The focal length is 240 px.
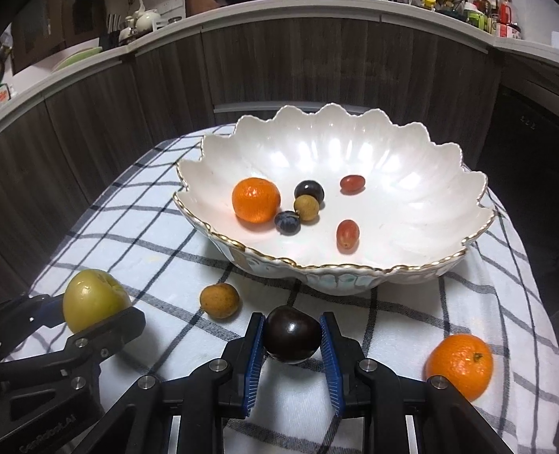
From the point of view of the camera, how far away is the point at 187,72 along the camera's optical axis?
0.747 meters

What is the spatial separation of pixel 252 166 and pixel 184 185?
10.9cm

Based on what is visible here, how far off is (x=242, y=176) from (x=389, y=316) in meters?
0.206

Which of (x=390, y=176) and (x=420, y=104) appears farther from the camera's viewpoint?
(x=420, y=104)

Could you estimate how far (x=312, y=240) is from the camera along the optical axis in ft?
0.673

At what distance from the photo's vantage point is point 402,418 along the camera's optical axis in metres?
0.042

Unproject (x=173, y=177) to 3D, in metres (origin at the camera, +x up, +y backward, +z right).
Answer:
(0.073, -0.320, -0.152)

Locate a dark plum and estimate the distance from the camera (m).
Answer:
[291, 334], 0.101 m

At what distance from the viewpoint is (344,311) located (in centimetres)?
16.0

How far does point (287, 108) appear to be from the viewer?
302 mm

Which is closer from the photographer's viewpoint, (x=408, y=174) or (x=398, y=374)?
(x=398, y=374)

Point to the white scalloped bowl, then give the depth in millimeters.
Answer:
[427, 179], 228 millimeters

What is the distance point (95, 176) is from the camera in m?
0.740

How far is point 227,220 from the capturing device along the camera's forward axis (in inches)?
8.37

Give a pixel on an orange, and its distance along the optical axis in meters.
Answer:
[459,365], 0.088 meters

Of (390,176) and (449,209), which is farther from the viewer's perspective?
(390,176)

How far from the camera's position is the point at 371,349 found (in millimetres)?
135

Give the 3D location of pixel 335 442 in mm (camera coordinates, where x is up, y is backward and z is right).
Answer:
(-119, -93, 30)

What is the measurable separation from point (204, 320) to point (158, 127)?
3.531ft

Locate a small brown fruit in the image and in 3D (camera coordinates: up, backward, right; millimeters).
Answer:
[220, 300], at (-48, -152, -40)

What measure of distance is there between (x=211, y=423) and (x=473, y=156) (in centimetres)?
97.4
